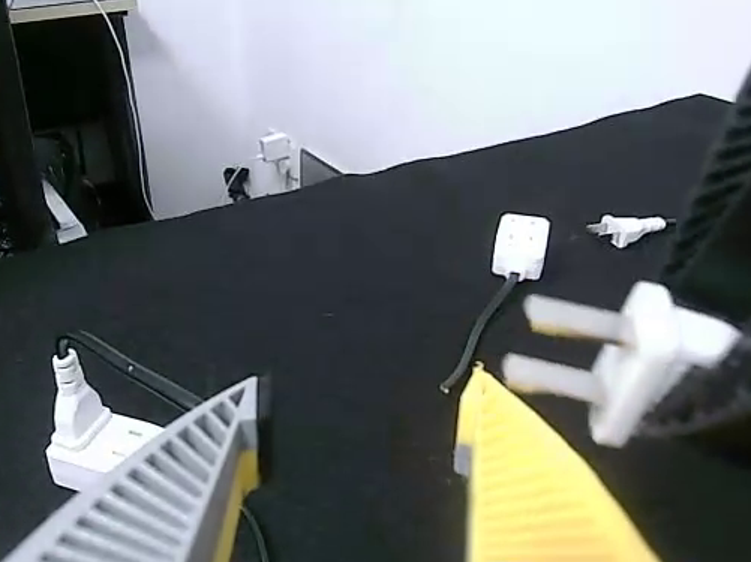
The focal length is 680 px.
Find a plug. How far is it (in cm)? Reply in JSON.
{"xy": [654, 337], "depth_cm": 9.8}
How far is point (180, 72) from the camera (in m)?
1.39
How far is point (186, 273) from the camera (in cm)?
41.4
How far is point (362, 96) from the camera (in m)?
1.12
